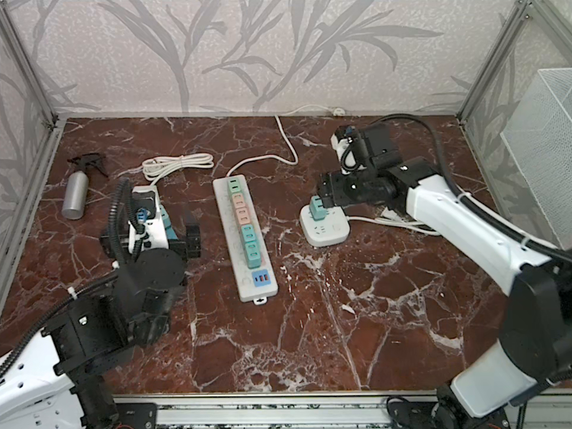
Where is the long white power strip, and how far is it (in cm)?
(255, 285), 89.7 cm
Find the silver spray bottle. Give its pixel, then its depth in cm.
(74, 202), 102.4 cm
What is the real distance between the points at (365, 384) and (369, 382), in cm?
1.0
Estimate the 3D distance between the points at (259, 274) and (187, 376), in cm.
23.6
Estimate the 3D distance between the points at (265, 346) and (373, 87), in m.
0.759
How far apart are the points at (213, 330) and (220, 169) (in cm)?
40.8
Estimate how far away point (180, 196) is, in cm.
108.1
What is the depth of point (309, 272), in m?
0.949
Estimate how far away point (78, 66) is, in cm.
115.5
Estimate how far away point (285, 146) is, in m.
1.172
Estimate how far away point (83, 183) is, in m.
1.076
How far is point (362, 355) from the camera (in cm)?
83.9
